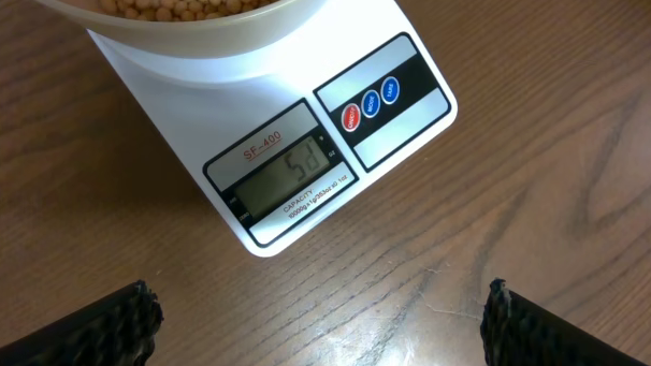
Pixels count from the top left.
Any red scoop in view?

No

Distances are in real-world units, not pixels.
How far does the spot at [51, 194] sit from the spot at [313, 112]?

Around 15.0 centimetres

